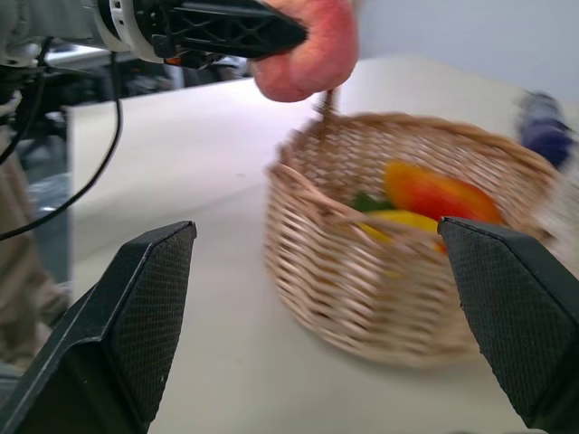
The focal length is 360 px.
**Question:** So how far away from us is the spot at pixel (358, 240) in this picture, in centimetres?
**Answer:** About 17.6 centimetres

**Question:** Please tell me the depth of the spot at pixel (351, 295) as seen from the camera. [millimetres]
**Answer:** About 193 millimetres

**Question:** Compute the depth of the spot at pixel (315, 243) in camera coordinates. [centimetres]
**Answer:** About 19.6 centimetres

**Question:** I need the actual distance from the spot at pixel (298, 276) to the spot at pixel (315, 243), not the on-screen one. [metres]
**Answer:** About 0.032 metres

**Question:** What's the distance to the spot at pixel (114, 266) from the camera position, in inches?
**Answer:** About 2.7 inches

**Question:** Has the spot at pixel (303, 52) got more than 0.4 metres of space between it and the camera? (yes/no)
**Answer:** No

